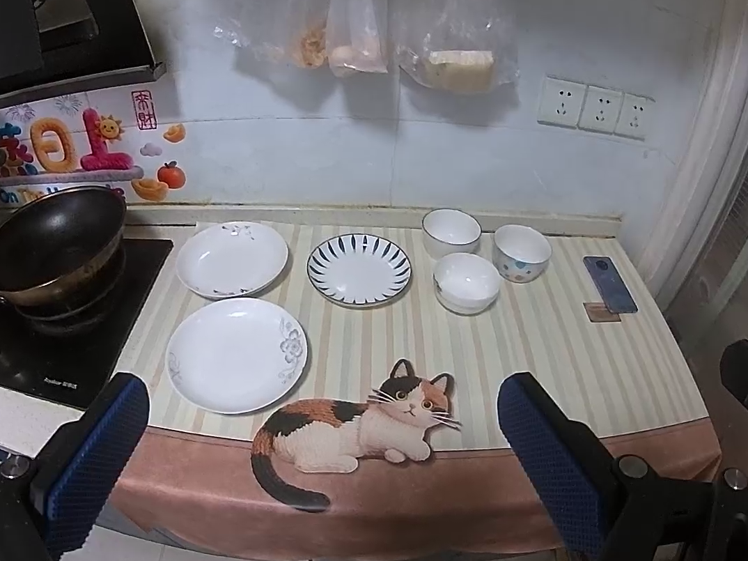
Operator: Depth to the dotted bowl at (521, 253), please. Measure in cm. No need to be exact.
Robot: 71 centimeters.
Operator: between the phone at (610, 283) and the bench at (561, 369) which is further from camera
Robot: The phone.
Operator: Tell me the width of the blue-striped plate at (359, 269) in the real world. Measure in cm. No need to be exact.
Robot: 18 centimeters.
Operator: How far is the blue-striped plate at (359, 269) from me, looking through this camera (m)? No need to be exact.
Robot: 0.75 meters.
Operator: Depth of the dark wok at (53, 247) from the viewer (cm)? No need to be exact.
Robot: 70 centimeters.
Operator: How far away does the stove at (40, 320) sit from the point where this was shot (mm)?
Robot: 611 millimeters.
